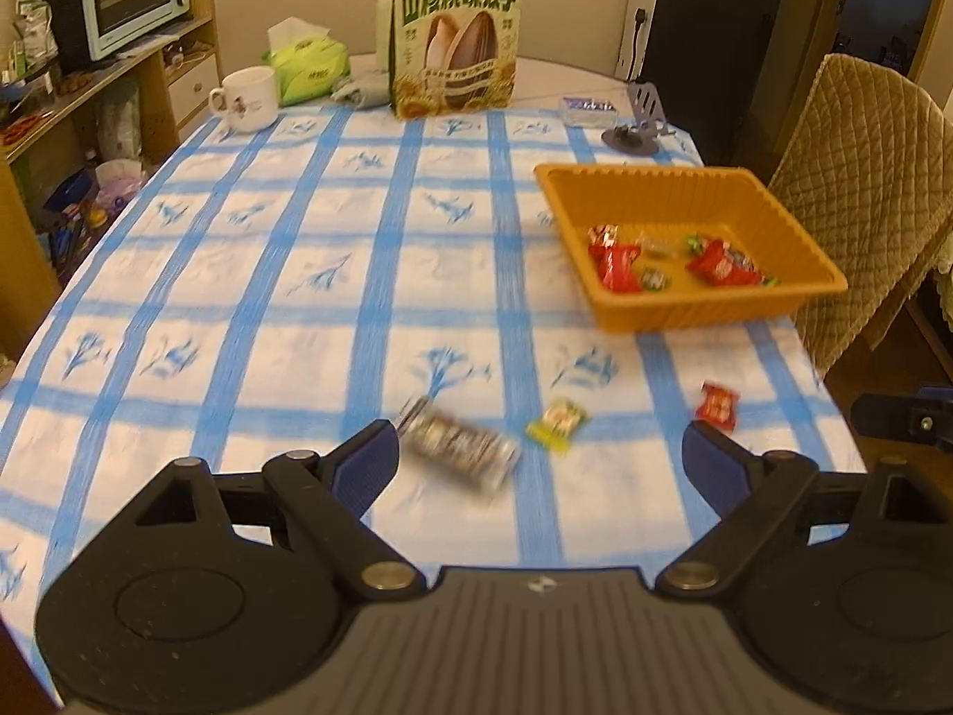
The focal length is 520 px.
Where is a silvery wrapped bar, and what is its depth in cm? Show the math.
Location: (458, 447)
Edges: (402, 414), (510, 472)
Apparent size = √((510 - 402)² + (472 - 414)²) = 123 px
Actual size ≈ 8.5 cm
Depth = focal length × actual size / apparent size = 520 × 8.5 / 123 = 35.9 cm
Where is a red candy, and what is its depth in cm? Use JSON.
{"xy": [717, 402], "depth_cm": 39.4}
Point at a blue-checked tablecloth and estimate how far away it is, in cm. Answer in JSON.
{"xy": [291, 293], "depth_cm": 44.3}
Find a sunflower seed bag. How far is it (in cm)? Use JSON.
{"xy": [455, 39], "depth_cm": 67.4}
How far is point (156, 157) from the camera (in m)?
1.120
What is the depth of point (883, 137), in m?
0.759
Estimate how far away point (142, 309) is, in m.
0.398
